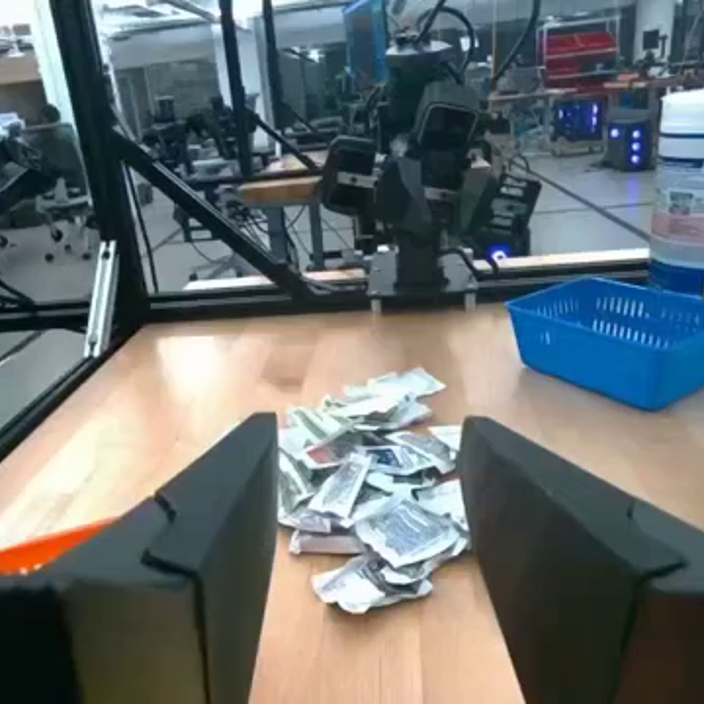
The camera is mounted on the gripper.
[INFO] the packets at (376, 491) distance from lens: 15.6 inches
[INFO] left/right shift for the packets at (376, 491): Right 1.2 inches
